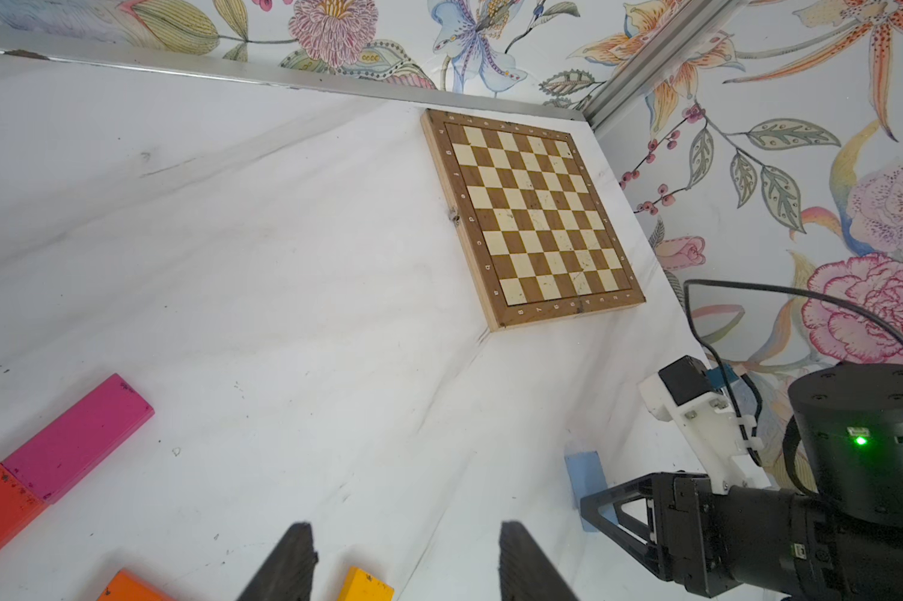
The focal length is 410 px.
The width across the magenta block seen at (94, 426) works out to 3.0 cm.
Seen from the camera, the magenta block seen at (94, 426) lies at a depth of 21.6 cm.
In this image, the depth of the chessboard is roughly 44.1 cm.
